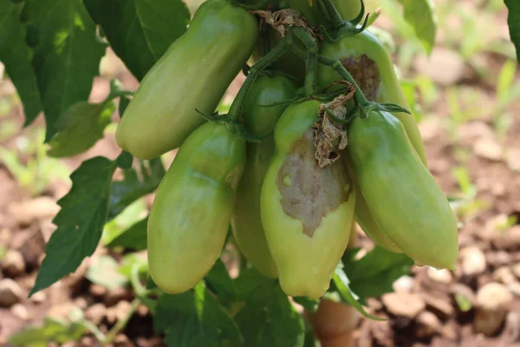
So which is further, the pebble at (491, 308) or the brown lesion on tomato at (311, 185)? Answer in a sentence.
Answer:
The pebble is the farther one.
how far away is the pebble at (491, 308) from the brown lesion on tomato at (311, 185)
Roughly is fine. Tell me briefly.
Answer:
Looks like 13 inches.
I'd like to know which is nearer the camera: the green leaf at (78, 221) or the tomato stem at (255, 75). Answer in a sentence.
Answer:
That's the tomato stem.
